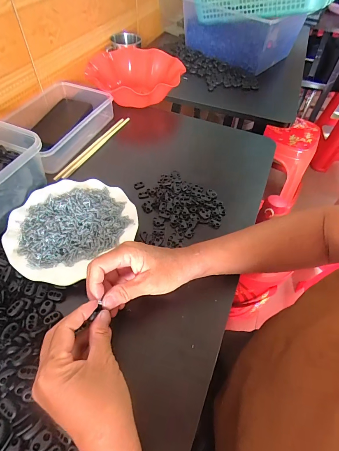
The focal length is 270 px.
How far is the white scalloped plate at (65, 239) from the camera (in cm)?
40.5
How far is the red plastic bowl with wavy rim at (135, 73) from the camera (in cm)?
67.9
